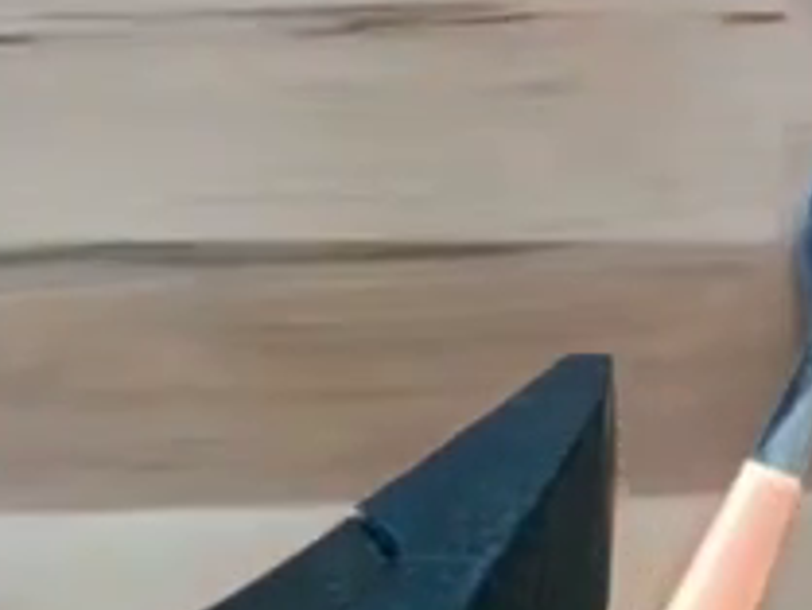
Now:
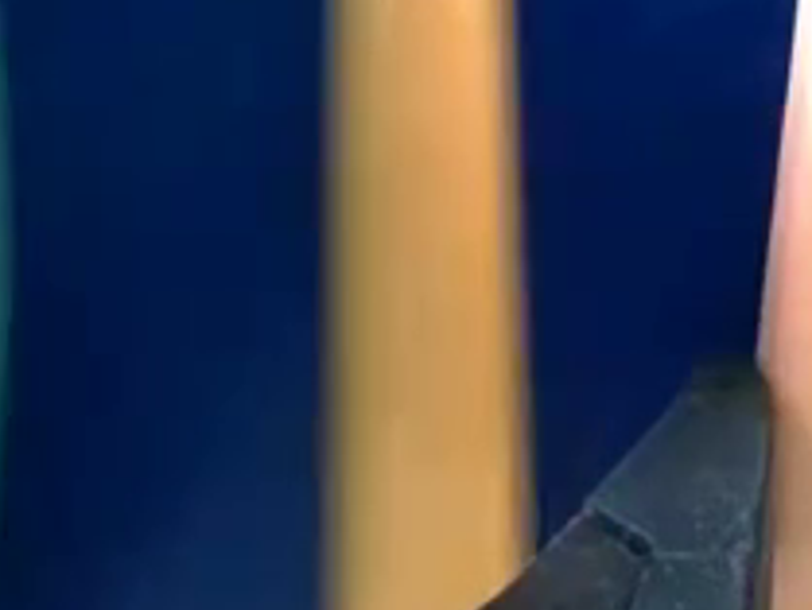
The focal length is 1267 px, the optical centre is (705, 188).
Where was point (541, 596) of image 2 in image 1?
on the gripper
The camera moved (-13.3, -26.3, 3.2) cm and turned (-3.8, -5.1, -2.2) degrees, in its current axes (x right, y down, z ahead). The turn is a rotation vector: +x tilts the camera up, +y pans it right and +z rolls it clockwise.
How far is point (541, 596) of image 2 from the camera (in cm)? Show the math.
In image 1: it moves with the camera, so can't triangulate
Depth ≈ 6.4 cm
